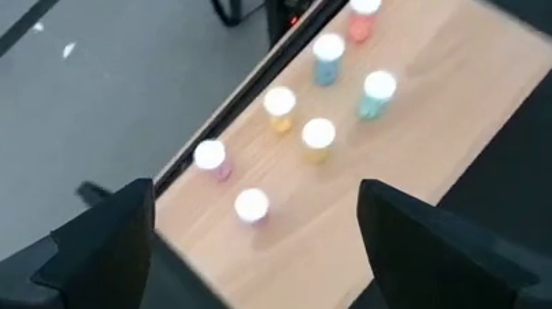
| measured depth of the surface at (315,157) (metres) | 0.432 |
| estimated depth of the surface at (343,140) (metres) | 0.451 |
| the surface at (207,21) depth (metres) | 1.529 |
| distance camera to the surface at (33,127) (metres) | 1.437 |
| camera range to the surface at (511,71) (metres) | 0.465 |
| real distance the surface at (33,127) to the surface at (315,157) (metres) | 1.336 |
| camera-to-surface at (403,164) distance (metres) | 0.443 |
